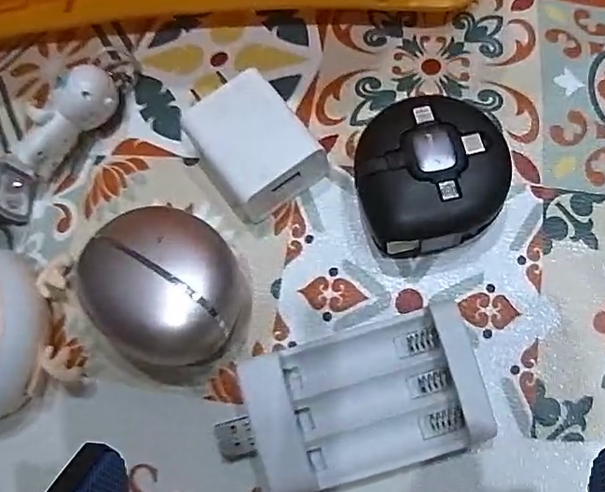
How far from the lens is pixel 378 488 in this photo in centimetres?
17.7

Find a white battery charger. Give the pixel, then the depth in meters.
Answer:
(367,402), 0.182 meters

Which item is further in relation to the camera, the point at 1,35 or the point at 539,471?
the point at 1,35

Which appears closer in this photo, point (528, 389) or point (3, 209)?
point (528, 389)

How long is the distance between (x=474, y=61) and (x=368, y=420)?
15.1 cm

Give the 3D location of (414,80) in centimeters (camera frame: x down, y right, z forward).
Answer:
(-6.8, 4.5, 22.6)

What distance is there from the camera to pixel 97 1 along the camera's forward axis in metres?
0.253

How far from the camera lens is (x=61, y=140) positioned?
0.223 m

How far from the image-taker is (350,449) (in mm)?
178

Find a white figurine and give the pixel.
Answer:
(72, 111)

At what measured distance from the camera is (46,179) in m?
0.233

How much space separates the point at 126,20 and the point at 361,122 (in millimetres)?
137

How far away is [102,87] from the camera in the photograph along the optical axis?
0.724 ft

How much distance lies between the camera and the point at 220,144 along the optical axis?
203 mm

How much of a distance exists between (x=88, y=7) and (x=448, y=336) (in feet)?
0.739

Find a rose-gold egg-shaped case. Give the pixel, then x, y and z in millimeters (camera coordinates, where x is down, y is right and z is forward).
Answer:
(160, 288), at (13, -46, 181)

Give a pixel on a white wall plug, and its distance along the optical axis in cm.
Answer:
[254,154], 20.0 cm

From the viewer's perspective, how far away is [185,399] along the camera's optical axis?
0.198 m

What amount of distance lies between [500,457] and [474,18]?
0.182 meters

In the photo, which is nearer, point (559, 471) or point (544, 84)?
point (559, 471)

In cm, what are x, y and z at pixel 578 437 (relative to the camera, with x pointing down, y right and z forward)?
(6.4, 9.3, 17.1)
